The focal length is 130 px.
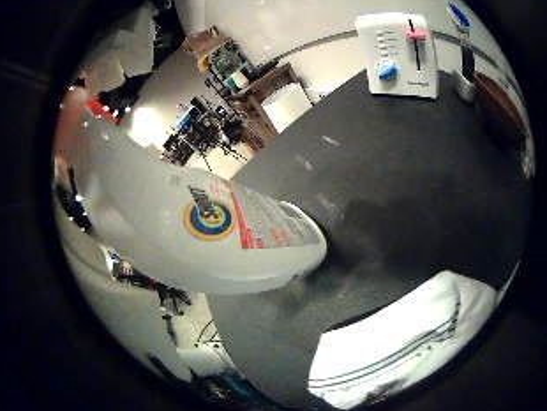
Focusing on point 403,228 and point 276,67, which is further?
point 276,67

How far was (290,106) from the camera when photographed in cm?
59.4

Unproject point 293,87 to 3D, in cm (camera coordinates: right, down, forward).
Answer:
(10.0, -69.3, 57.7)

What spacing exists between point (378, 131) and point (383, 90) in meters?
0.127

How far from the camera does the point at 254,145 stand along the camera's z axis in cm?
154.8

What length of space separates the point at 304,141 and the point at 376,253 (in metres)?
0.225

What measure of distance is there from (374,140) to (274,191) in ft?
0.620

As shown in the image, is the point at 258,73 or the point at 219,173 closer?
the point at 258,73

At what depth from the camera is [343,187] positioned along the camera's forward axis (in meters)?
0.160

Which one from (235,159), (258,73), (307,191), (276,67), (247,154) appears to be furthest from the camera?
(235,159)

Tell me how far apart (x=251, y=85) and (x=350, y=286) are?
1.065m

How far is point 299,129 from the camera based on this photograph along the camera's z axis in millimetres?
263

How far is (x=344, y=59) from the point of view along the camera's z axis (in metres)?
0.327

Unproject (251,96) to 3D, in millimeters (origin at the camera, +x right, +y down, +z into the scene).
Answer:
(-175, -706, 685)

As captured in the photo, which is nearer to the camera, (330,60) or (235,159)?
(330,60)

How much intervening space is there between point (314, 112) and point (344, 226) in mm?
280

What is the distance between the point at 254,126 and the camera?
957 mm

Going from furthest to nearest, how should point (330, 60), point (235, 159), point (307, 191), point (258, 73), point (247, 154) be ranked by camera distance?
point (235, 159) > point (247, 154) > point (258, 73) > point (330, 60) > point (307, 191)

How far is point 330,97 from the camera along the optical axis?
0.821ft

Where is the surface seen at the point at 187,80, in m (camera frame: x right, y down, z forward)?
(-3.379, -4.139, 2.909)

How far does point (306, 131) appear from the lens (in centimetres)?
24.8

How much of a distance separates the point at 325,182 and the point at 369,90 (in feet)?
0.914

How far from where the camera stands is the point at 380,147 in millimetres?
142
